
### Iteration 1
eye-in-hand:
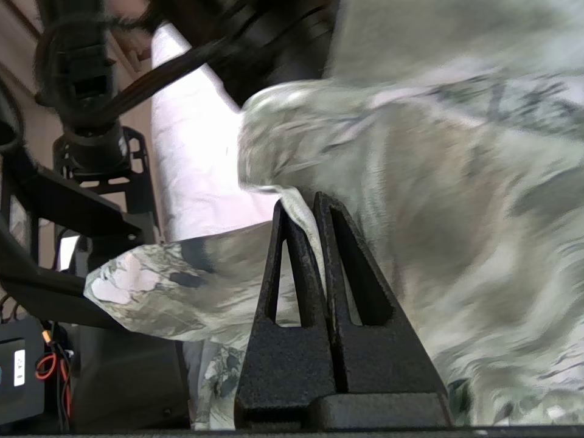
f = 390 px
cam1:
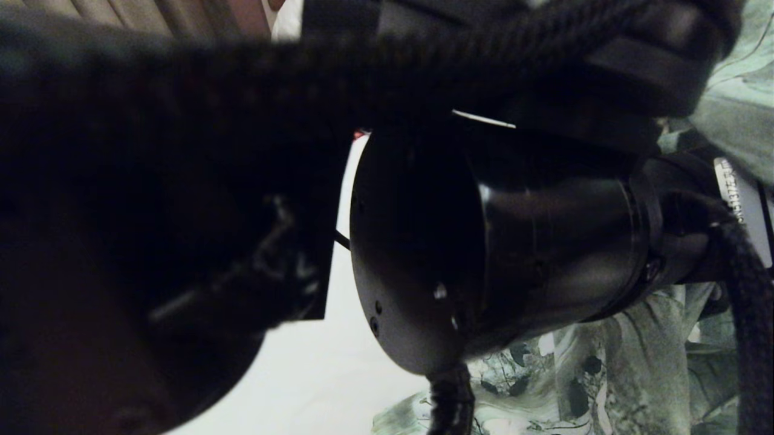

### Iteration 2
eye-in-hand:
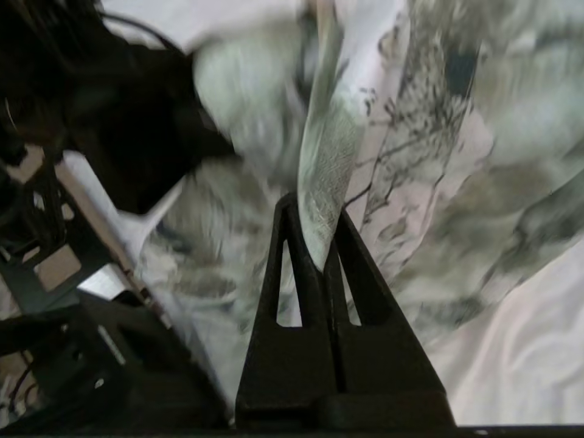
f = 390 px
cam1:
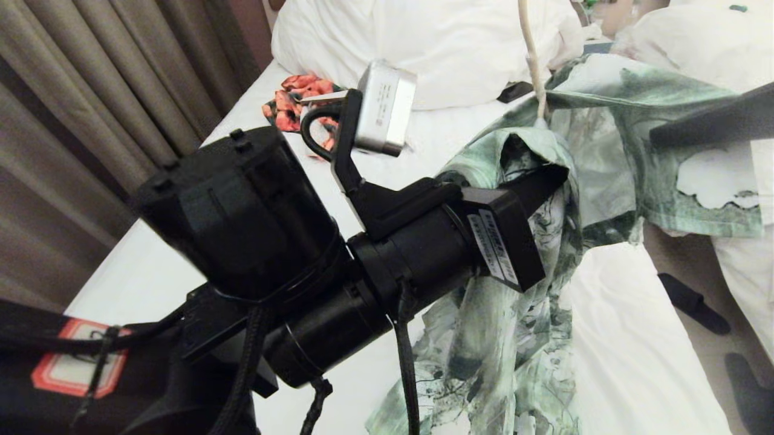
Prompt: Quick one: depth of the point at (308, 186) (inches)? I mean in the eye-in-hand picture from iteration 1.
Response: I'd estimate 5.4 in.

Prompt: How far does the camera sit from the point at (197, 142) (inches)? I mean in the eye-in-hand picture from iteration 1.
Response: Looks like 25.8 in.

